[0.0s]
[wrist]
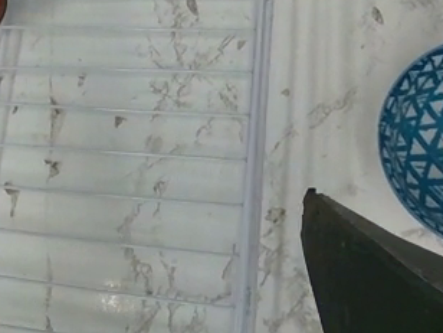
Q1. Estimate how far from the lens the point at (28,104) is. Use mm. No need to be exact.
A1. 411

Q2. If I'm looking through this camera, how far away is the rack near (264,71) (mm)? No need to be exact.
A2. 391

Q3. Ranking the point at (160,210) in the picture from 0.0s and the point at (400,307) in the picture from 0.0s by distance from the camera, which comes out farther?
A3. point at (160,210) in the picture from 0.0s

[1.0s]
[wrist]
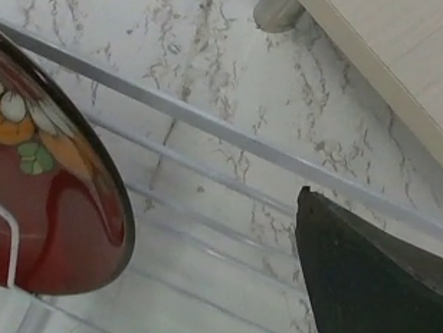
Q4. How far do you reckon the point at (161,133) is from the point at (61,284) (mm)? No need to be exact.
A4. 101

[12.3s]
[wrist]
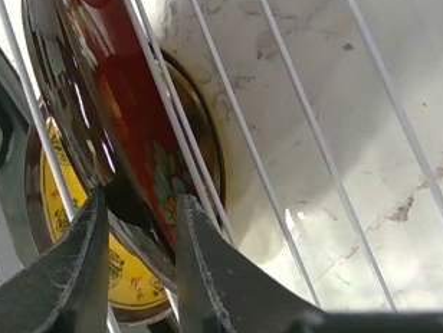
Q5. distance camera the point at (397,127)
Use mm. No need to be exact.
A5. 206

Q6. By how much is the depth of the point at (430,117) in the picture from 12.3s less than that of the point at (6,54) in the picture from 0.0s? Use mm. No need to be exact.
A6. 227

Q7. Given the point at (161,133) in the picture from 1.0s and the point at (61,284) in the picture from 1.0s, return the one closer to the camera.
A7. point at (61,284) in the picture from 1.0s

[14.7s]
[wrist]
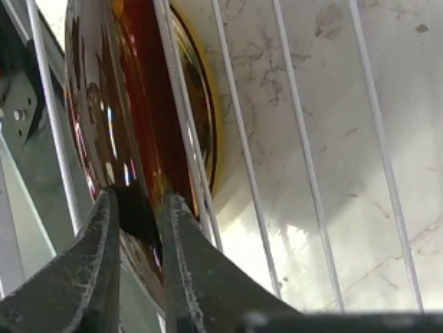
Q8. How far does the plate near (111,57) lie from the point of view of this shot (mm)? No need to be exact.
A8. 137

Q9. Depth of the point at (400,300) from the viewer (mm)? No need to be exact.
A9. 223

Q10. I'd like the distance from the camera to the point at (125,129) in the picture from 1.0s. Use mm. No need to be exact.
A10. 279

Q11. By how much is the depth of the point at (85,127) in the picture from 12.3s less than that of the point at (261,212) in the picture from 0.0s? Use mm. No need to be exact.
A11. 217

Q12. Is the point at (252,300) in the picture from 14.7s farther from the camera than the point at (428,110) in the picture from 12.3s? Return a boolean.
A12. false

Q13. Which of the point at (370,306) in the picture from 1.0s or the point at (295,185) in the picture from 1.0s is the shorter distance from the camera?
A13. point at (370,306) in the picture from 1.0s

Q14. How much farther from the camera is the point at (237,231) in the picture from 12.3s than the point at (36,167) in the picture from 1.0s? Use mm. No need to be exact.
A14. 101

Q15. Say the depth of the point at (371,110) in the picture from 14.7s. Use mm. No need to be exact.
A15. 213

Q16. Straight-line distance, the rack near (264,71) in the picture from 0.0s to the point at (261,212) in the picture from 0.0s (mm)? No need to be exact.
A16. 96

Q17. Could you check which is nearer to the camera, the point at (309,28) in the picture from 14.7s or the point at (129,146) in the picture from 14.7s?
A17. point at (129,146) in the picture from 14.7s

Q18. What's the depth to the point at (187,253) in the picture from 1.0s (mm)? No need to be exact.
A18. 273

